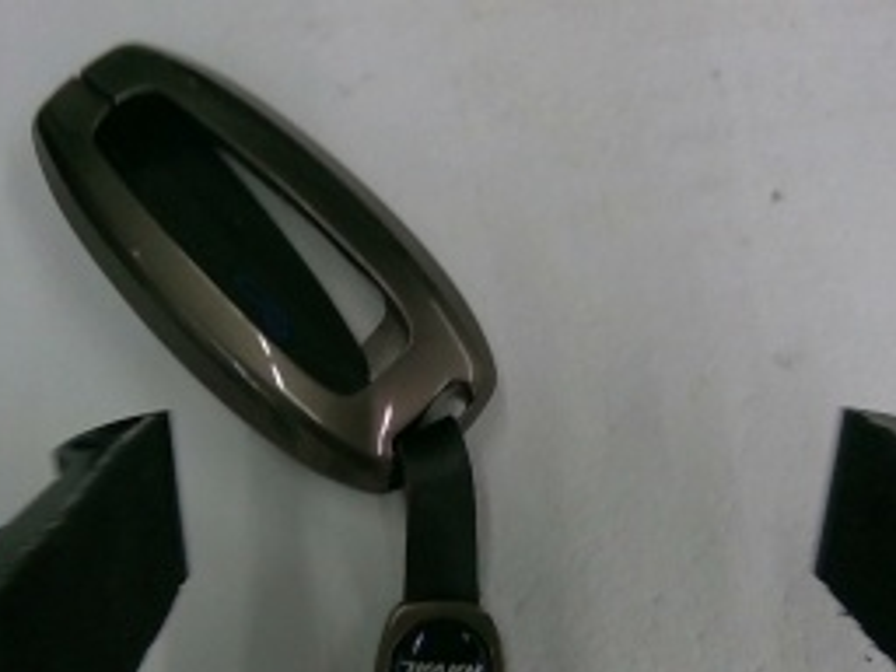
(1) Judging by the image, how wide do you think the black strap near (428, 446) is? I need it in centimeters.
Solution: 1.0 cm.
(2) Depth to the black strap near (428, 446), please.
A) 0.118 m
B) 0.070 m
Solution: A)
